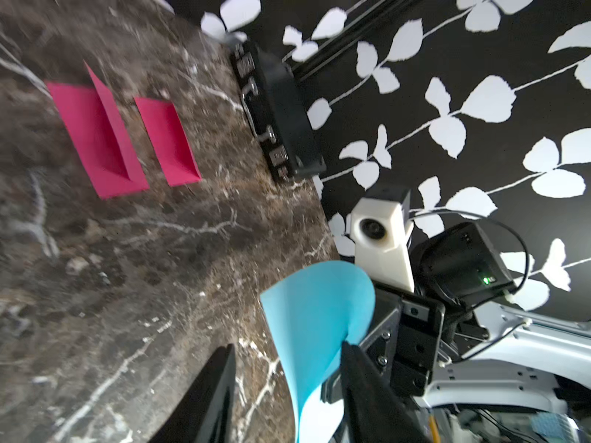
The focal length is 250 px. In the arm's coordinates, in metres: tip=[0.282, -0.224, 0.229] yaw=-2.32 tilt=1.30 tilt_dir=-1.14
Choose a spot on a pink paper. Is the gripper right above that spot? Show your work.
Pink paper: pixel (160, 119)
Where the gripper would land: (73, 383)
Offset right in the picture ≈ -0.026 m, after correcting for the viewing angle (in raw pixels, the point is right of the landing spot)
Offset up in the picture ≈ 0.290 m
Picture right, in the arm's axes = (cos(yaw), sin(yaw)) = (cos(-2.32), sin(-2.32)) = (-0.681, -0.732)
Picture up, in the arm's axes = (-sin(yaw), cos(yaw)) = (0.732, -0.681)
Move = offset right * picture right + offset up * picture up = -0.026 * (-0.681, -0.732) + 0.290 * (0.732, -0.681) = (0.230, -0.178) m
New position = tip + move = (0.282, -0.224) + (0.230, -0.178) = (0.512, -0.402) m
Length of the move = sqrt(0.230^2 + (-0.178)^2) = 0.291 m
Lined up (within 0.02 m)? 0.291 >= 0.02, so no
